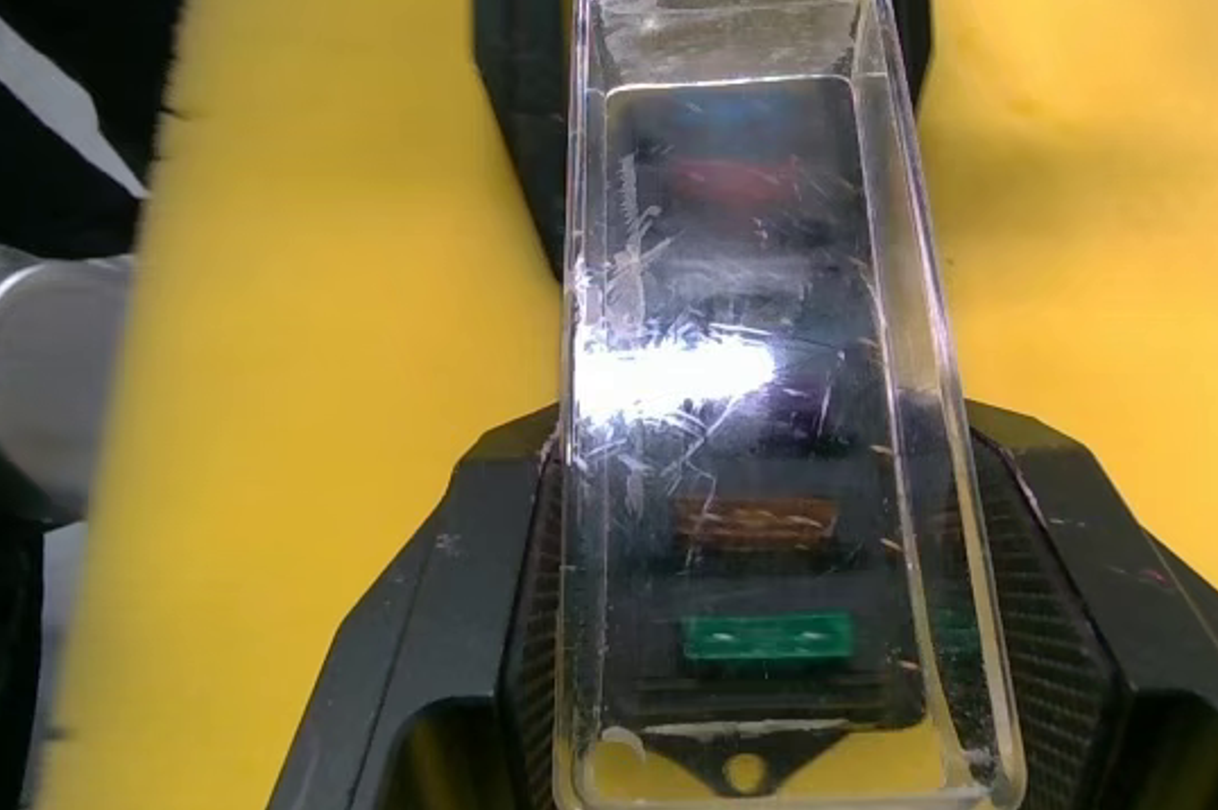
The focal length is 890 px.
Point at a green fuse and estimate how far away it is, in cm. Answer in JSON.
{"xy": [791, 636], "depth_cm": 8.4}
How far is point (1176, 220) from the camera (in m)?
0.15
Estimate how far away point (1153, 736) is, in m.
0.06
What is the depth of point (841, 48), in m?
0.11
